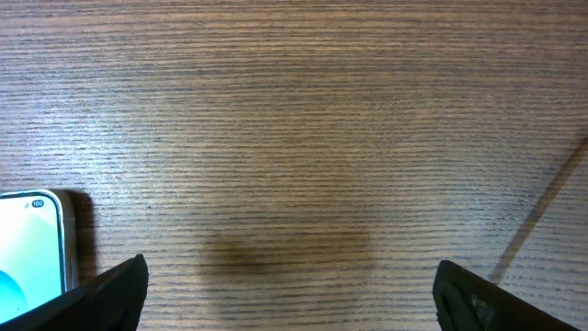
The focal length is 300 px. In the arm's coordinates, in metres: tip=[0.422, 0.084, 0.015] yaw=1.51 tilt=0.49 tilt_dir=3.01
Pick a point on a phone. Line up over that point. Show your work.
Phone: at (38, 219)
Going straight down, the gripper lands at: (288, 255)
Error right in the image ≈ -0.095 m
Error up in the image ≈ 0.015 m
Image right, in the arm's axes = (cos(yaw), sin(yaw)) = (cos(1.51), sin(1.51)) = (0.061, 0.998)
Image up, in the arm's axes = (-sin(yaw), cos(yaw)) = (-0.998, 0.061)
Move = error right × image right + error up × image up = -0.095 × (0.061, 0.998) + 0.015 × (-0.998, 0.061) = (-0.021, -0.094) m
New position = tip + move = (0.422, 0.084) + (-0.021, -0.094) = (0.401, -0.010) m
Length of the move = √((-0.021)² + (-0.094)²) = 0.096 m
Lined up before the move (within 0.02 m)? 0.096 ≥ 0.02, so no
